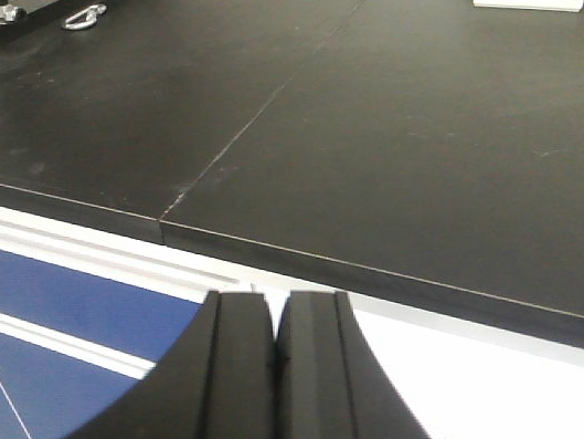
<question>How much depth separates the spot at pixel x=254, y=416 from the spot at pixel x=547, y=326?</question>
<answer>Estimated 8.7 inches.</answer>
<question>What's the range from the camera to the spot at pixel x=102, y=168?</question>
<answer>Estimated at 17.2 inches.</answer>
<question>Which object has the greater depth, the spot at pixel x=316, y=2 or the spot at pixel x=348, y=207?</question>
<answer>the spot at pixel x=316, y=2</answer>
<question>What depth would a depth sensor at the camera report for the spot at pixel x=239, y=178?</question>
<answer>About 16.2 inches from the camera.</answer>
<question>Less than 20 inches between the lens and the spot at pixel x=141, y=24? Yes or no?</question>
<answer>No.</answer>
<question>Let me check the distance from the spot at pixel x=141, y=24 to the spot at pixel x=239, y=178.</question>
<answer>Close to 16.0 inches.</answer>
